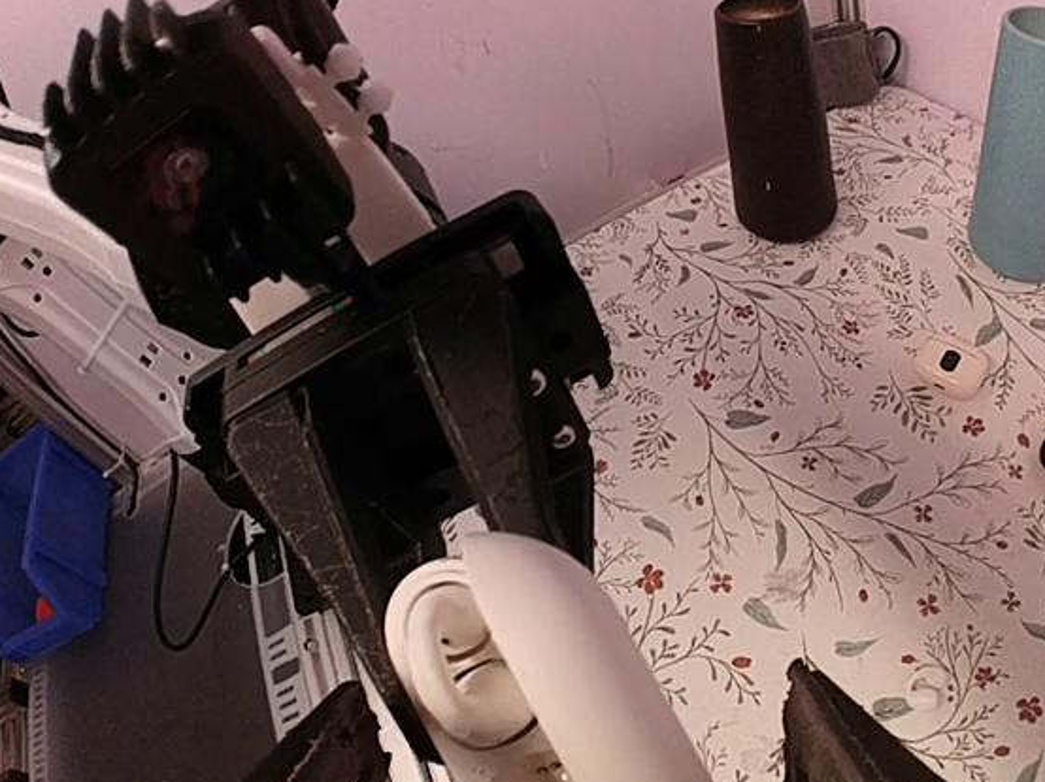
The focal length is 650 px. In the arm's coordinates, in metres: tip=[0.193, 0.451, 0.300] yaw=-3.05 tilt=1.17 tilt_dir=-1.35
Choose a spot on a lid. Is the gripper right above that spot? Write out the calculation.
Lid: pixel (597, 700)
Where the gripper would land: (581, 713)
Error right in the image ≈ 0.009 m
Error up in the image ≈ -0.003 m
Image right, in the arm's axes = (cos(yaw), sin(yaw)) = (cos(-3.05), sin(-3.05)) = (-0.996, -0.091)
Image up, in the arm's axes = (-sin(yaw), cos(yaw)) = (0.091, -0.996)
Move = error right · image right + error up · image up = 0.009 · (-0.996, -0.091) + (-0.003) · (0.091, -0.996) = (-0.009, 0.002) m
Goal = tip + move = (0.193, 0.451) + (-0.009, 0.002) = (0.184, 0.453) m
Length of the move = √((-0.009)² + 0.002²) = 0.009 m
Lined up (within 0.02 m)? 0.009 < 0.02, so yes
